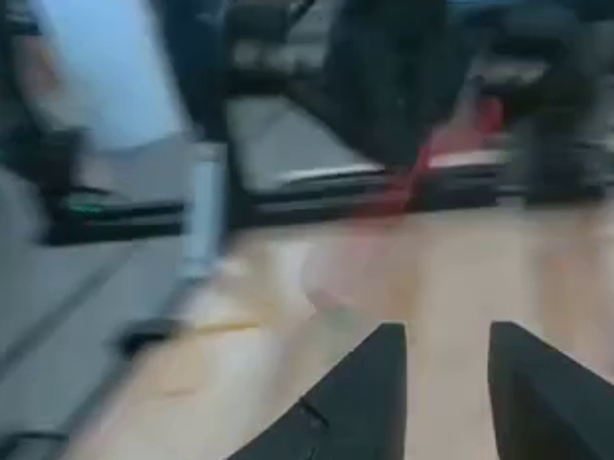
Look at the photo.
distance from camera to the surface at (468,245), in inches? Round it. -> around 24 in
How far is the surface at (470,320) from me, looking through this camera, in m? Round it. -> around 0.49 m
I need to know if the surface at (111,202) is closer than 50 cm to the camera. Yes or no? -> no
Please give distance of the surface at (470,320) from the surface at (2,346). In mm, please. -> around 2266 mm
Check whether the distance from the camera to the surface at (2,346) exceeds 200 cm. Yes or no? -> yes
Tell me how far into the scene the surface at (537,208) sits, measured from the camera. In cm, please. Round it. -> around 63 cm
